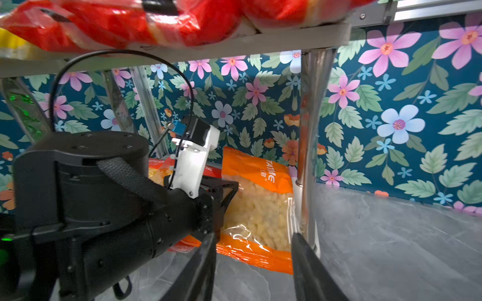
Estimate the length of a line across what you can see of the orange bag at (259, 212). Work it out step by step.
Real size ≈ 18.7 cm
Edge pixels: (255, 266), (263, 159)
Size in pixels = √((263 − 255)² + (266 − 159)²) = 107 px
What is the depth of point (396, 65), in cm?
36.6
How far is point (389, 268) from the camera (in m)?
0.299
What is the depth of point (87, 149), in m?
0.114
